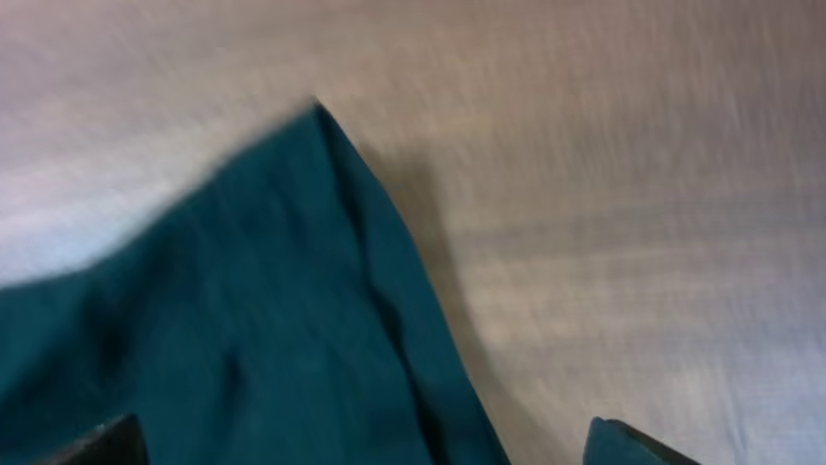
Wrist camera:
depth from camera for the dark cloth seen at (248, 340) Answer: 0.214 m
Does the dark cloth seen at (248, 340) lie left or right of the jaws? Answer: Left
